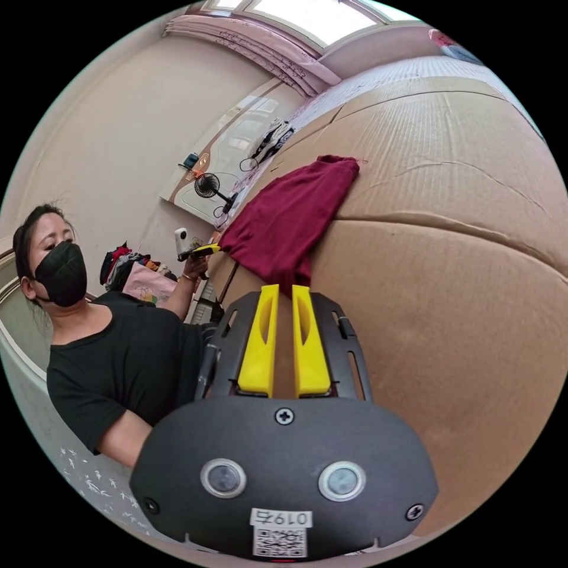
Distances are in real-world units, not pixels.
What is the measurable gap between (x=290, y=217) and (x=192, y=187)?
1963 millimetres

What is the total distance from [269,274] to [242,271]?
0.228 metres

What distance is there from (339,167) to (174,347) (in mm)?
667

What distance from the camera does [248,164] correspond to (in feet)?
5.517

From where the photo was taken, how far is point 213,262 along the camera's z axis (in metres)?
1.013

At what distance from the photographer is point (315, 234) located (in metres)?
0.298

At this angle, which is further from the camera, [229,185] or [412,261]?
[229,185]

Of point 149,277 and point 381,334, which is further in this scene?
point 149,277

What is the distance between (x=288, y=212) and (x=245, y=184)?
1.442 meters

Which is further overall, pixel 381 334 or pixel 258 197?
pixel 258 197

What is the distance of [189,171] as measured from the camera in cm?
156.9

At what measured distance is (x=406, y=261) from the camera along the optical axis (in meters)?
0.175

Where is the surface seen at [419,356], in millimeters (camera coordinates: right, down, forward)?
(142, 73, 130)

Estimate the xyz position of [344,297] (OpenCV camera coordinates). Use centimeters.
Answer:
(8.7, 1.6, 23.1)

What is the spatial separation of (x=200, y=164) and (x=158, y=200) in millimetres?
714

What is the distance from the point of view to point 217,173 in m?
1.665

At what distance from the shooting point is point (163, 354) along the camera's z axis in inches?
14.80

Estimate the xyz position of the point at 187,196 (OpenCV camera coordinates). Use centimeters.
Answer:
(-117.9, -110.3, 164.2)

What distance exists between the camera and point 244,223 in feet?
2.252

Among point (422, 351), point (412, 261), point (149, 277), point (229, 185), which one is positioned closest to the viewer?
point (422, 351)

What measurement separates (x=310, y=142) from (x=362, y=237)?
797mm

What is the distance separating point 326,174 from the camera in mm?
344

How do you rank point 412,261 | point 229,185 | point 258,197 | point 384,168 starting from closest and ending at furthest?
point 412,261 → point 384,168 → point 258,197 → point 229,185
